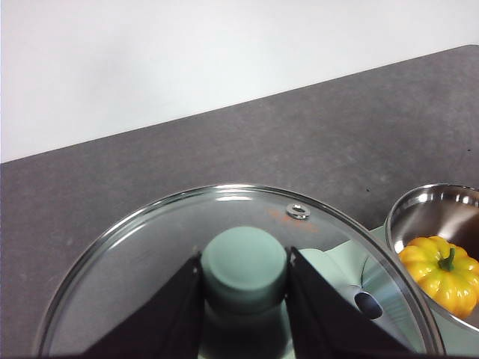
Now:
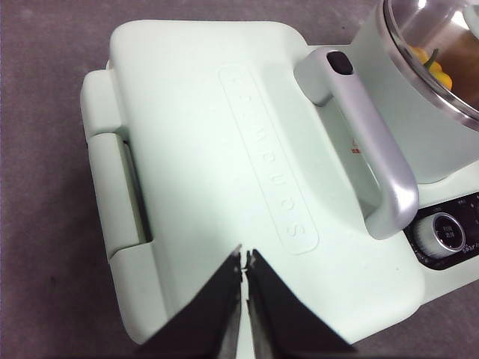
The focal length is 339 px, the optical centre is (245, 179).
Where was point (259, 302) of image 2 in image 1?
on the gripper
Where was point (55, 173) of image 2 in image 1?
out of view
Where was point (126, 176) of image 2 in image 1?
out of view
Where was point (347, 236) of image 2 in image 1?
out of view
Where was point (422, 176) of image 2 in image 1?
out of view
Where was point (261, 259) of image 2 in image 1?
on the gripper
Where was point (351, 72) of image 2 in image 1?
[383, 313]
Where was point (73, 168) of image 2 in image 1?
out of view
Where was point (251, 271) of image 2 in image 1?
on the gripper
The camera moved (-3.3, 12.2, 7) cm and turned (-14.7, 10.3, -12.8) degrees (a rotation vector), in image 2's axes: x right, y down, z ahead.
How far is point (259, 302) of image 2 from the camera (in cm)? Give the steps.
Match in image 1: it moves with the camera, so can't triangulate
Estimated depth: about 8.5 cm
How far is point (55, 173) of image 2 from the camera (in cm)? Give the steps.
Match in image 1: out of view, so can't triangulate
Estimated depth: about 27.6 cm
